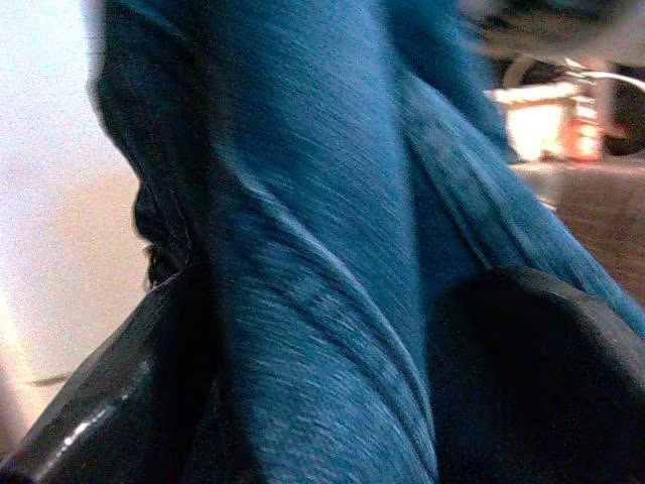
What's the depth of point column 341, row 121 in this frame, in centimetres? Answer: 6.4 centimetres
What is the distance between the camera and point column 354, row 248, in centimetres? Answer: 6.2 centimetres
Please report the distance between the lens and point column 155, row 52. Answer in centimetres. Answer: 8.0 centimetres
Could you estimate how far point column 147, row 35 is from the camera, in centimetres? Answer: 7.9 centimetres
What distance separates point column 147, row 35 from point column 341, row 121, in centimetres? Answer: 4.6 centimetres
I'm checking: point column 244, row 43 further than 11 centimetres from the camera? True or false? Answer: false
